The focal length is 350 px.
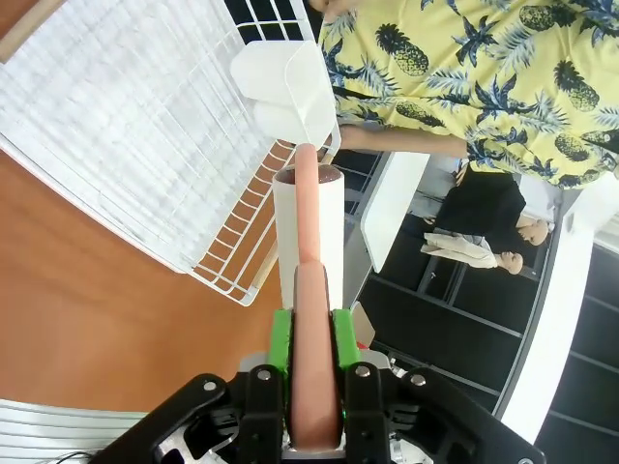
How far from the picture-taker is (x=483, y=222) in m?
1.852

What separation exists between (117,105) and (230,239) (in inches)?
12.76

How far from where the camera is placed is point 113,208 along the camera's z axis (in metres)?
0.377

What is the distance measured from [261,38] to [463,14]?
0.344 meters

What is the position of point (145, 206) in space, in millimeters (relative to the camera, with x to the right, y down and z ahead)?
(-211, -40, 420)

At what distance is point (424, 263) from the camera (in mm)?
4650

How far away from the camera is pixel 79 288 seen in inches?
14.31

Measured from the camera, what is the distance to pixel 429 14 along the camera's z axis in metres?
0.499

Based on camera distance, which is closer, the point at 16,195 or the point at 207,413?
the point at 207,413

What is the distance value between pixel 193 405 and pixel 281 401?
0.086 feet

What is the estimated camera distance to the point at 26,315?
0.300 m

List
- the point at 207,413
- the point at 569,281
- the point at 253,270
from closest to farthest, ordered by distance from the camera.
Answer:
the point at 207,413 < the point at 253,270 < the point at 569,281

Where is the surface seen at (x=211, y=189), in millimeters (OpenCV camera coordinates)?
(-149, -73, 522)

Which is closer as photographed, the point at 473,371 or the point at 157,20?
the point at 157,20

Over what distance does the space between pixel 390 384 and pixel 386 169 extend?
4.078 feet

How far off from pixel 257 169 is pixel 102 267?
32.0 cm

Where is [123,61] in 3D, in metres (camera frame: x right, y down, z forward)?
(-0.204, -0.194, 0.314)

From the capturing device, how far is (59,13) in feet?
0.728

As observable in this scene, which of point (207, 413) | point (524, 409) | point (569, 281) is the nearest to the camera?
point (207, 413)

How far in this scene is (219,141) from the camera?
499 mm

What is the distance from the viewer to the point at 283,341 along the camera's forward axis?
0.415ft

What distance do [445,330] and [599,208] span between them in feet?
9.215

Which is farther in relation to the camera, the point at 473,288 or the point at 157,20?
the point at 473,288
